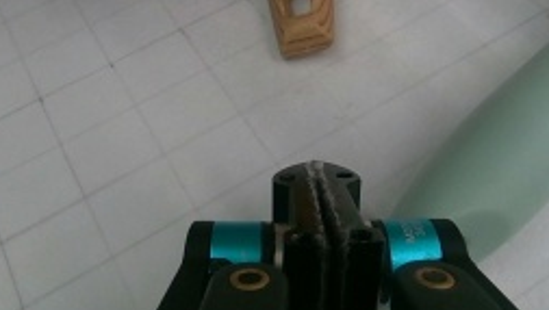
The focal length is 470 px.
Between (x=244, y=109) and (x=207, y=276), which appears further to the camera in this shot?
(x=244, y=109)

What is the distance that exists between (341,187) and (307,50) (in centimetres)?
6.3

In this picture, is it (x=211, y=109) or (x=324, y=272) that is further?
(x=211, y=109)

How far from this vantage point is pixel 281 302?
0.063 m

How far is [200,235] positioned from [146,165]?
0.170ft

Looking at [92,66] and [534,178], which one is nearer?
[534,178]

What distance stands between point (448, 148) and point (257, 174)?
1.87 inches

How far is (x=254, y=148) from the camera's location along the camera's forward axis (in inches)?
4.96

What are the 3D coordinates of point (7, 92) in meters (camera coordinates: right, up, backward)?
(-0.082, 0.019, -0.143)

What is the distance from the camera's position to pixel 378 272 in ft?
0.237

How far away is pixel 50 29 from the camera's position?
15.5 cm

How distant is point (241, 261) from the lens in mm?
77

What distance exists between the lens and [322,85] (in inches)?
5.31

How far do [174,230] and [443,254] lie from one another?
0.067 meters

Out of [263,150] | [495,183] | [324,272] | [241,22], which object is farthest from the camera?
[241,22]

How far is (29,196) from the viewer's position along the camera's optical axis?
0.124 meters

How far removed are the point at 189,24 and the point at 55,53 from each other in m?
0.044

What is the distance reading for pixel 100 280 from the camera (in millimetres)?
111

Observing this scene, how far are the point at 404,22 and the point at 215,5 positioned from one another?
0.059 m

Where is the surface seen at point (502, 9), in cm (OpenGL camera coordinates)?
(6.8, 4.3, -14.5)

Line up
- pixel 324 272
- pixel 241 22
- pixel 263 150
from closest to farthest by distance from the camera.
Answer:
pixel 324 272, pixel 263 150, pixel 241 22

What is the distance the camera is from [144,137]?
13.0cm

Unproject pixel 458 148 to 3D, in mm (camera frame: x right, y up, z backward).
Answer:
(42, 1, -108)
